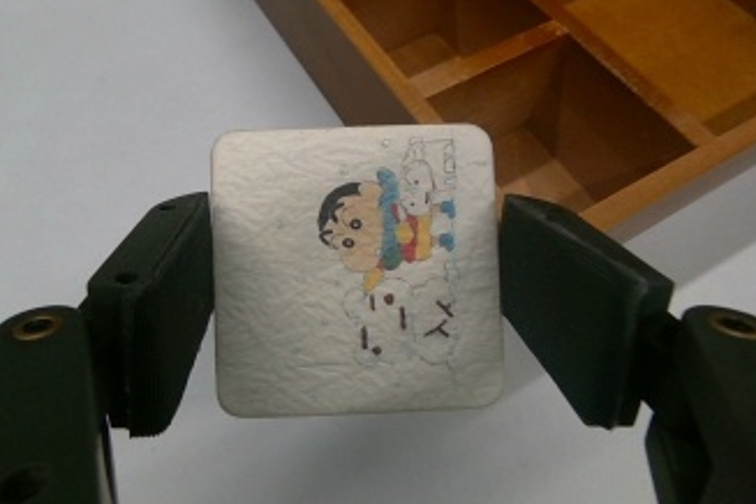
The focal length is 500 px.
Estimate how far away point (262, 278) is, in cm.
9.2
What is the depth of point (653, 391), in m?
0.065
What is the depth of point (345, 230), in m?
0.093
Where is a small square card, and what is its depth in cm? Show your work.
Location: (359, 297)
Edges: (350, 128), (361, 410)
Span in the image = sqrt((361 - 350)^2 + (410 - 128)^2) = 282 px
Real span: about 5.2 cm
Depth = focal length * real span / span in the image = 500 * 5.2 / 282 = 9.2 cm
